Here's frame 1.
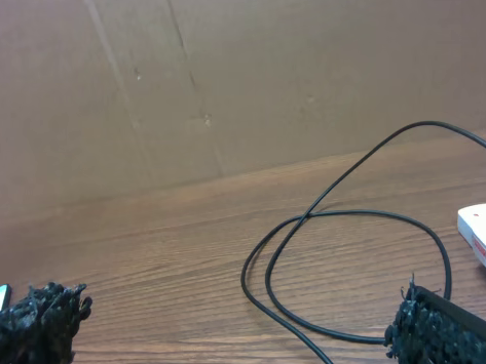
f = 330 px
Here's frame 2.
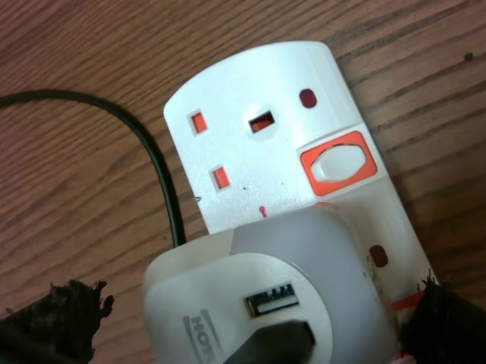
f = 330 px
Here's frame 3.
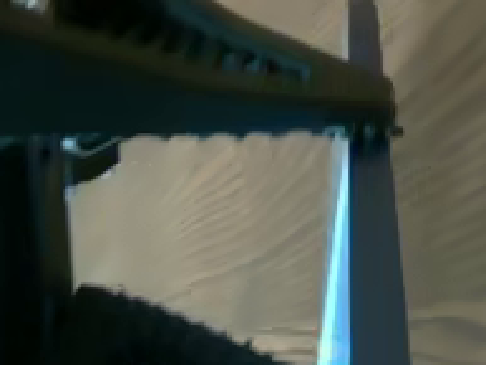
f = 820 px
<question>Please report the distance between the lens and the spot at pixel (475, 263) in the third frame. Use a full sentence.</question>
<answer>The distance between the camera and the spot at pixel (475, 263) in the third frame comes out to 11.0 in.</answer>
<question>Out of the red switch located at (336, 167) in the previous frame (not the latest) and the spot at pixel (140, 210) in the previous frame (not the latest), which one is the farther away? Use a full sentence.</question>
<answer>In terms of distance to the camera, between the red switch located at (336, 167) in the previous frame (not the latest) and the spot at pixel (140, 210) in the previous frame (not the latest) the larger belongs to the spot at pixel (140, 210) in the previous frame (not the latest).</answer>
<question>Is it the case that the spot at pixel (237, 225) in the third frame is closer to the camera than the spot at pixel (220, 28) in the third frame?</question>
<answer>nope</answer>
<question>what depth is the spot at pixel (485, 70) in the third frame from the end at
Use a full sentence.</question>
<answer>The distance between the camera and the spot at pixel (485, 70) in the third frame from the end comes out to 20.7 in.</answer>
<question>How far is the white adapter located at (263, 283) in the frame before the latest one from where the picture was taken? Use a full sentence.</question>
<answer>The distance between the lens and the white adapter located at (263, 283) in the frame before the latest one is 3.1 in.</answer>
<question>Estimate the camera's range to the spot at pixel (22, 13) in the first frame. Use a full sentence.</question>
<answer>The distance between the lens and the spot at pixel (22, 13) in the first frame is 22.7 in.</answer>
